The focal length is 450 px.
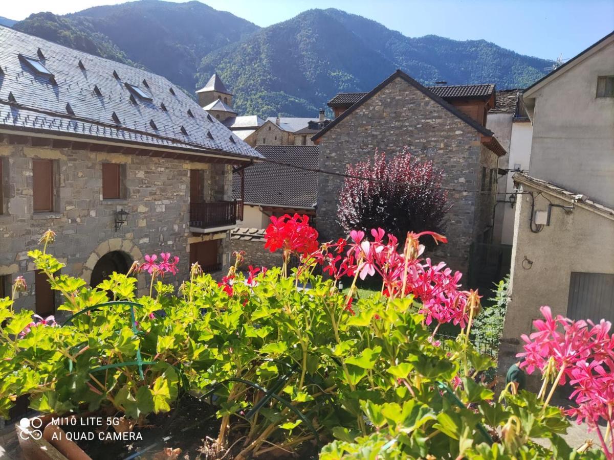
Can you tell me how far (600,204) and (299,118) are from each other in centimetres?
5709

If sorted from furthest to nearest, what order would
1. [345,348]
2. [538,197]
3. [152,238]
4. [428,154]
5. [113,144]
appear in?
[428,154]
[152,238]
[113,144]
[538,197]
[345,348]

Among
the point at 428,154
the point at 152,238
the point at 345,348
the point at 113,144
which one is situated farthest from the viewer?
the point at 428,154

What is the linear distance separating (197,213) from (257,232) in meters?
6.19

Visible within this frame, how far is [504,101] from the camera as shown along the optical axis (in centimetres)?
2403

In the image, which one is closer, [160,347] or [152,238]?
[160,347]

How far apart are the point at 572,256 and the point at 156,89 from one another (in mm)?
12764

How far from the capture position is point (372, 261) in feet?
4.91

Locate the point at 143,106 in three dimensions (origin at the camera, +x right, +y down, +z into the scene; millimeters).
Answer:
(-4637, -3494, 12641)

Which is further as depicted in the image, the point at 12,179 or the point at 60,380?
the point at 12,179

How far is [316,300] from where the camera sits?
5.13 feet

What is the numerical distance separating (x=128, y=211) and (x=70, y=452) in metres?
10.5

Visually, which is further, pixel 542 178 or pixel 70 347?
pixel 542 178

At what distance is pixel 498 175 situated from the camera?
21.9 meters

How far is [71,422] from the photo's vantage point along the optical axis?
1.35m

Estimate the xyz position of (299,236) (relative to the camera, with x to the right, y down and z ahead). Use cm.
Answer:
(-4, 3, 221)

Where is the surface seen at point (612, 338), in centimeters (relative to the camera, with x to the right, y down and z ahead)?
(83, 29, 121)

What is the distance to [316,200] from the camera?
19.6m

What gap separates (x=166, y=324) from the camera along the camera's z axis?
1.42 m

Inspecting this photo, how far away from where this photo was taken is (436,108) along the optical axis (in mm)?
16375

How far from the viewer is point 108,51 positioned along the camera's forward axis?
69375 millimetres

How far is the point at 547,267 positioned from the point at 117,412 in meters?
7.98

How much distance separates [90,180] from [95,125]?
1.22 meters
